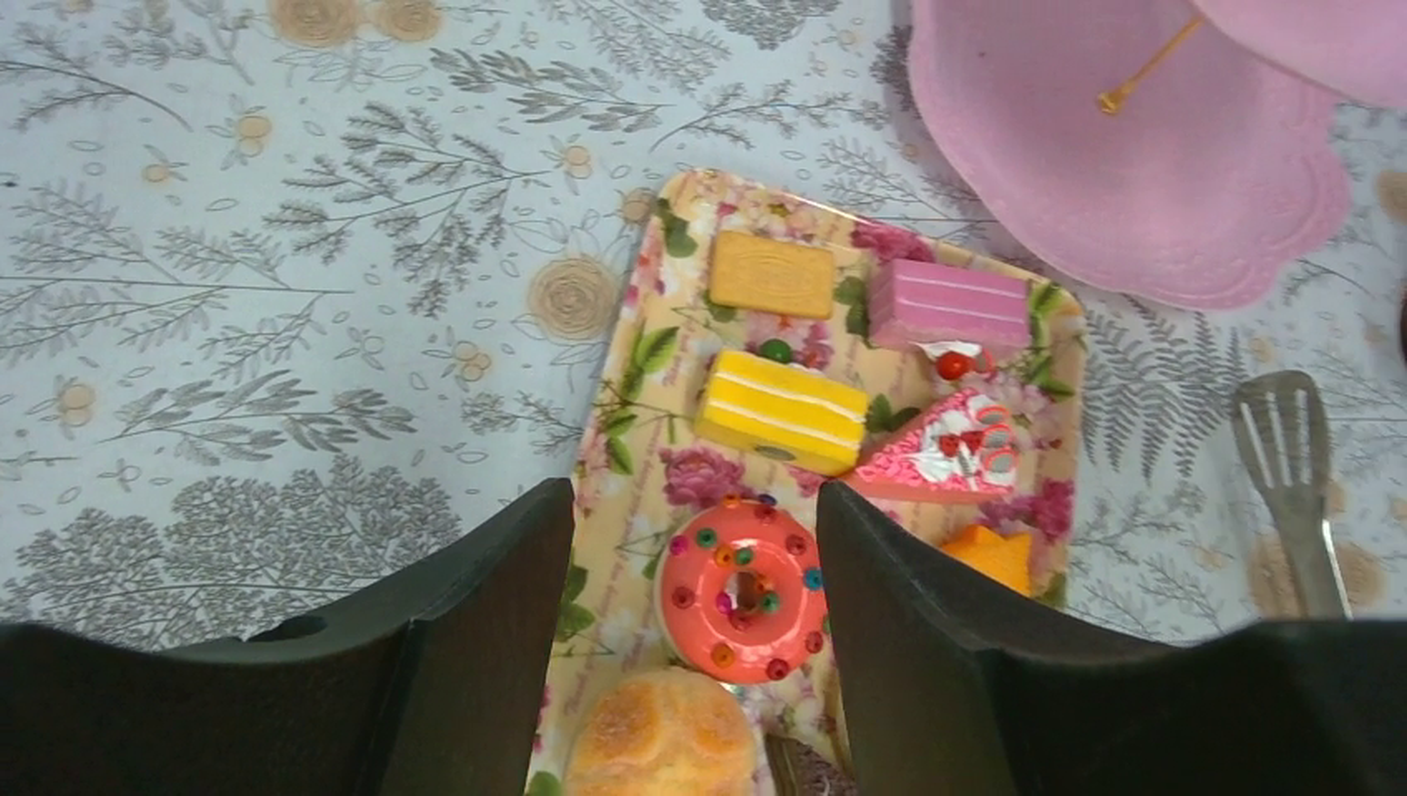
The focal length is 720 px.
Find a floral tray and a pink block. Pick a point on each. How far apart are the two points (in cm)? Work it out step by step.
Floral tray: at (652, 476), depth ~ 29.5 cm
Pink block: at (934, 302), depth ~ 30.9 cm
Difference across the image ~ 14.2 cm
Depth difference = 30.9 - 29.5 = 1.4 cm
Straight-line distance = sqrt(difference across the image**2 + depth difference**2) = sqrt(14.2**2 + 1.4**2) = 14.3 cm
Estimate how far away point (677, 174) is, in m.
0.316
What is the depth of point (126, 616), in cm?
25.1
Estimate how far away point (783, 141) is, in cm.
35.3
